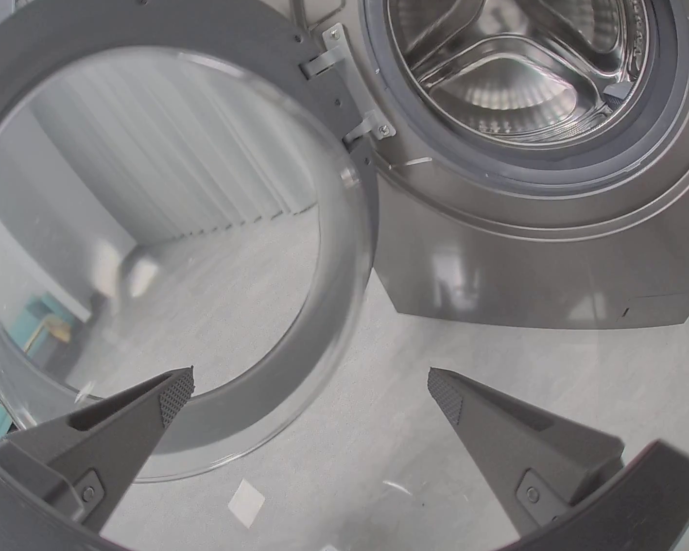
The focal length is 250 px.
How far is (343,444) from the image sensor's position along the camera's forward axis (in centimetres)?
44.7

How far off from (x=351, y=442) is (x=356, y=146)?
19.42 inches

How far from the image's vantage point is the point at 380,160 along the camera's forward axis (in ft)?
0.96

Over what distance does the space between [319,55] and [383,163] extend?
14.7 centimetres

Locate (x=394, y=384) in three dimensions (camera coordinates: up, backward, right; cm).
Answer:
(-21.6, -49.2, 10.2)

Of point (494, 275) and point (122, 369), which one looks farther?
point (122, 369)

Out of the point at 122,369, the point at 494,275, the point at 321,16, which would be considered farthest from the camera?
the point at 122,369

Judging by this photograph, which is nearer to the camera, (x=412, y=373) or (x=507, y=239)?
(x=507, y=239)

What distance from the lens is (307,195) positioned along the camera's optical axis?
1.11 metres

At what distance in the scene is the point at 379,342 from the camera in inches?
22.46

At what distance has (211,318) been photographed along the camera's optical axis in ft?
3.12

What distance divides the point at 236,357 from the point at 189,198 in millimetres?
1237

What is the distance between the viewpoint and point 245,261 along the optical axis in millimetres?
1146

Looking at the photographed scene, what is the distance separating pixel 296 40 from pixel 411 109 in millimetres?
135

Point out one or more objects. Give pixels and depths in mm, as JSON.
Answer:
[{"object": "washing machine", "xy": [517, 262], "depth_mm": 322}]

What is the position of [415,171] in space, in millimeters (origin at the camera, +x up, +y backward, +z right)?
(123, -289, 88)

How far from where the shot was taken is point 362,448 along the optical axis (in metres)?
0.43

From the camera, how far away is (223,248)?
4.610ft
